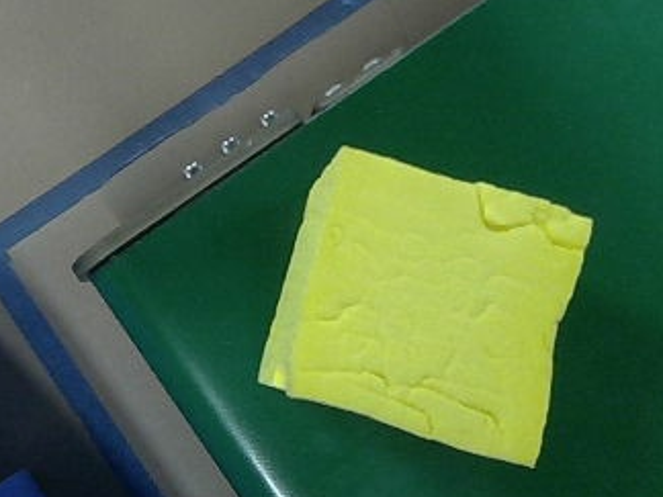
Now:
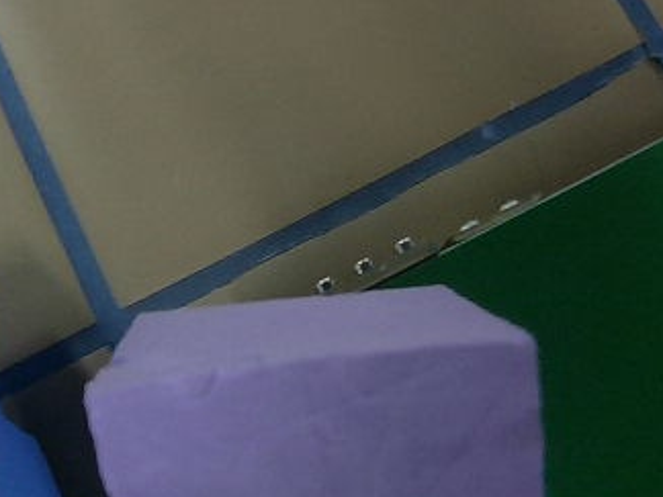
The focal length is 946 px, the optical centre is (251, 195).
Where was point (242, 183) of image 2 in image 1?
[98, 80]
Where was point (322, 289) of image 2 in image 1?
[189, 174]
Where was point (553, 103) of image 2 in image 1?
out of view
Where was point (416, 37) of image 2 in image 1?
out of view
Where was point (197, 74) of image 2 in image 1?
out of view
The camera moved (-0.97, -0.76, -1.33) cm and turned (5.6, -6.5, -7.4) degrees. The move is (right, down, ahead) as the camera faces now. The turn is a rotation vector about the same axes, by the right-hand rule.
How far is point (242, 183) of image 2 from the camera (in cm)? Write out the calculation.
Same point in image 1: (98, 80)
Lens distortion: small
Corrected for the turn = (98, 80) rotated by (-5.6, 6.5, 7.4) degrees = (217, 162)
Disparity in x = 217 - 242 = -25 px
Pixels from centre = 217 - 251 = -34 px
Depth = (focal length * move right - pixels from centre * move ahead) / disparity = (946 * (-0.97) - (-34) * (-1.33)) / (-25) = (-917.62 - 45.22) / (-25) = -962.84 / (-25) = 38.5 cm
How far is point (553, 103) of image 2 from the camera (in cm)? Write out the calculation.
Same point in image 1: out of view, so can't triangulate
Depth by eye ≈ 37.9 cm
